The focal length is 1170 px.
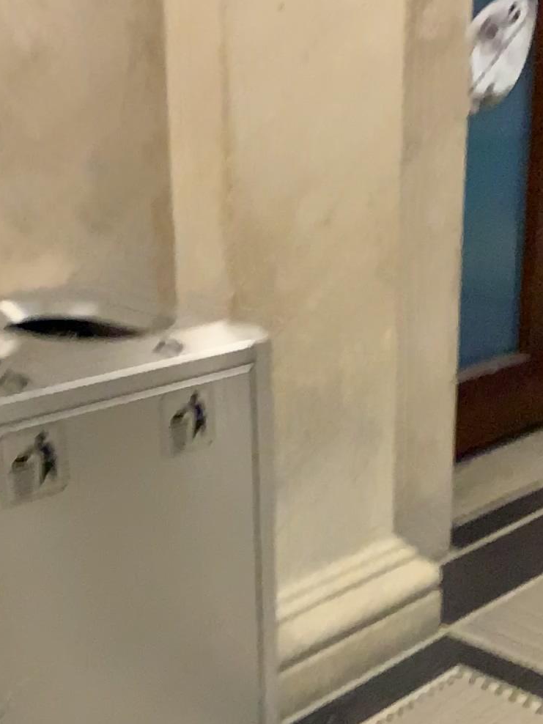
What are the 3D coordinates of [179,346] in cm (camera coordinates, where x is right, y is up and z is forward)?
(-14, 2, 189)

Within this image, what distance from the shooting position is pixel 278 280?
250 centimetres

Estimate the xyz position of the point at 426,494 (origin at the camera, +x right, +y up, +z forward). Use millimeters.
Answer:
(452, -384, 3373)

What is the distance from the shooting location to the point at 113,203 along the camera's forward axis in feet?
7.86

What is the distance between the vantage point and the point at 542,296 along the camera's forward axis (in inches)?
180

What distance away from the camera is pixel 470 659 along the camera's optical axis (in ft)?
9.46

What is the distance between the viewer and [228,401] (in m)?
1.88

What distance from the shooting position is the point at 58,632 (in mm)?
1722

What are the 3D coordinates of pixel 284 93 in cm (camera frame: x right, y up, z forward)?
(3, 54, 243)

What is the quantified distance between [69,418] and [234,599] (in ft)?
1.65

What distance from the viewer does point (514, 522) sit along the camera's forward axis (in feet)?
12.2

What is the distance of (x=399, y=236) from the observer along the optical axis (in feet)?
10.1

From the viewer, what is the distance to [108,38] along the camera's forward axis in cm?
232
